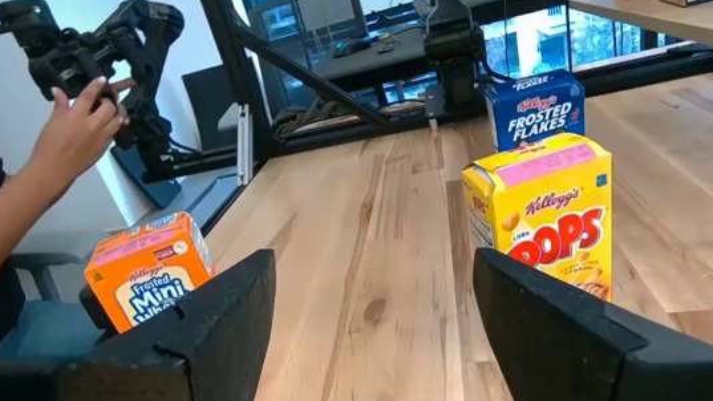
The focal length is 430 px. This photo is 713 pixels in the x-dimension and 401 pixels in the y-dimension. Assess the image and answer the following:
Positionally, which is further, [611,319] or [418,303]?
[418,303]

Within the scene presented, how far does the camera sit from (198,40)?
326.6cm

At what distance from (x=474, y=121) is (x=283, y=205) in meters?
0.34

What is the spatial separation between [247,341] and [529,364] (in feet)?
0.18

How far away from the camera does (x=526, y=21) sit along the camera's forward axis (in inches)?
40.76

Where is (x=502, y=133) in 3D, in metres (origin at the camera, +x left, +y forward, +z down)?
(-0.130, 0.388, -0.060)

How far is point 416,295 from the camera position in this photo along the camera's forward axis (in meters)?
0.36

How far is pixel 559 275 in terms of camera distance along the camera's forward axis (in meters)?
0.27

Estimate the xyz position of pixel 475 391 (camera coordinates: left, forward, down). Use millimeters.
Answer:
(-74, 271, 118)

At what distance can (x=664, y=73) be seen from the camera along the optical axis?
0.65 m

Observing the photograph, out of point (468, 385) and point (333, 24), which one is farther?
point (333, 24)

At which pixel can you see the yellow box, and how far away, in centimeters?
(543, 223), 25.1 centimeters

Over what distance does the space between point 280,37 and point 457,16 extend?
135.8cm

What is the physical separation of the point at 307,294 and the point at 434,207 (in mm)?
175

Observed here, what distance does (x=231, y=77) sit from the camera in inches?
29.12

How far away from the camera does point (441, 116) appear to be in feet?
2.33

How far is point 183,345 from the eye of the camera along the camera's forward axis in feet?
0.20

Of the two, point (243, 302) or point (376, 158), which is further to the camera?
point (376, 158)
